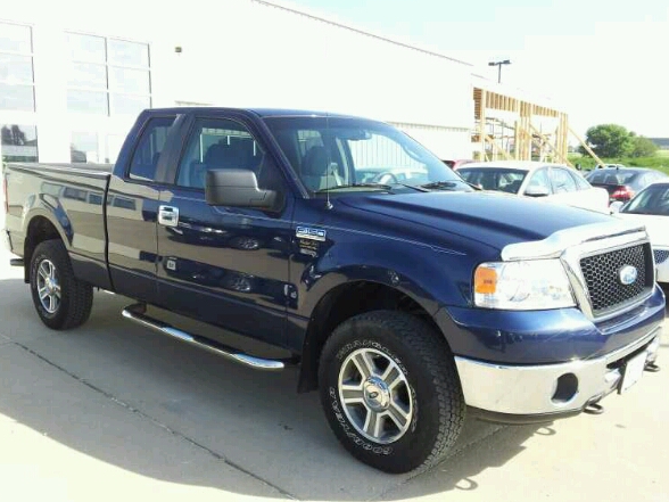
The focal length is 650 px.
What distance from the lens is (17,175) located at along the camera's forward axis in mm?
6133

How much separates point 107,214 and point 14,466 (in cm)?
210

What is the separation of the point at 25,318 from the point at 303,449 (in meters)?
3.87

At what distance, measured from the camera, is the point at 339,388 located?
356 cm

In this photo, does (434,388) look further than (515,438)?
No

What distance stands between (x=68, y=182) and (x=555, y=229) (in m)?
3.96

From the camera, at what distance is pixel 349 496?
326 centimetres

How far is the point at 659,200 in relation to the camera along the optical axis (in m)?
8.52

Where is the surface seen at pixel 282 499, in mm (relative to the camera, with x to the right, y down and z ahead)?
(-255, 1223, 3220)

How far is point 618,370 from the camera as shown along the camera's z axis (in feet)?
10.9

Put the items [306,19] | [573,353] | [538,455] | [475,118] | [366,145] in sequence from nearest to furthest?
[573,353]
[538,455]
[366,145]
[306,19]
[475,118]

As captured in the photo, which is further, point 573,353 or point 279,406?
point 279,406

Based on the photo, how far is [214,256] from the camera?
13.6 ft

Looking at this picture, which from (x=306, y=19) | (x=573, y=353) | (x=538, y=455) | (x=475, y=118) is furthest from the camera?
(x=475, y=118)

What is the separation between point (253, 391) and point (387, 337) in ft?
5.51

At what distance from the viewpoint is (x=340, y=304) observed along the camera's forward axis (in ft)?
12.3

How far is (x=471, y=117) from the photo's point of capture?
3289 cm

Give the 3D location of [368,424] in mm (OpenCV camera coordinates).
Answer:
(180, 926, 3500)

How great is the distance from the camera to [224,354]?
156 inches

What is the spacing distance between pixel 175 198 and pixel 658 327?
3.10 metres

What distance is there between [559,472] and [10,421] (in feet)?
10.6

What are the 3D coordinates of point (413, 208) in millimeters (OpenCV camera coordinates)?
(426, -227, 3528)
